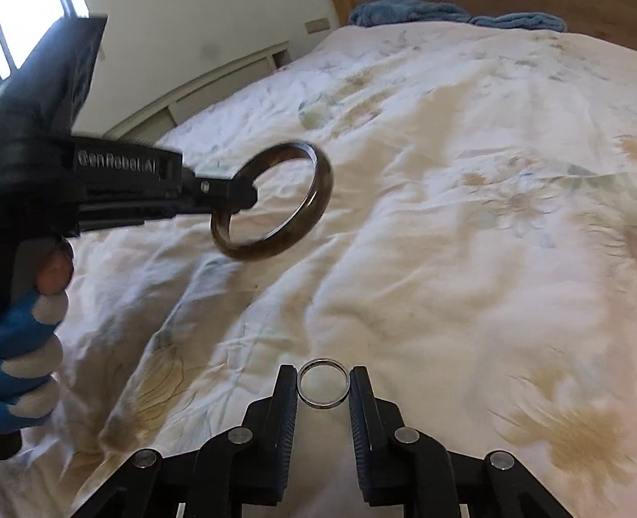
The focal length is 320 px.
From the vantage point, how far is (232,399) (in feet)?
0.518

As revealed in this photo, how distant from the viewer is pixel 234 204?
0.175m

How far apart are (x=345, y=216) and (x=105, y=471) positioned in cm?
25.3

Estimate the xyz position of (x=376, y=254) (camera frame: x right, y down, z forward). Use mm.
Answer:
(37, -3, 201)

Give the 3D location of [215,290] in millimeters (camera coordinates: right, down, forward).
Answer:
(-72, 21, 212)

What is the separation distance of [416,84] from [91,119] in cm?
130.7

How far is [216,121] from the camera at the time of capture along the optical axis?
687mm

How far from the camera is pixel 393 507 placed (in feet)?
0.319

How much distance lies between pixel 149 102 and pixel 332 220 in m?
1.470

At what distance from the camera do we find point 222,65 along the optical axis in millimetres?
1472

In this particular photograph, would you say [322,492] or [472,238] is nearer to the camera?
[322,492]

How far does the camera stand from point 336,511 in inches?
4.01

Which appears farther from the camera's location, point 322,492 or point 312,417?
point 312,417

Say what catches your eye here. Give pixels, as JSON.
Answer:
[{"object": "thin silver metal ring", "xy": [323, 385]}]

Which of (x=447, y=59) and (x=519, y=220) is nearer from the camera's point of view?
(x=519, y=220)

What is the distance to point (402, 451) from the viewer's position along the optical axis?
0.205ft

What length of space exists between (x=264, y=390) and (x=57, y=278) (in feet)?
0.400

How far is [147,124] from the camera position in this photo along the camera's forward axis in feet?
4.139
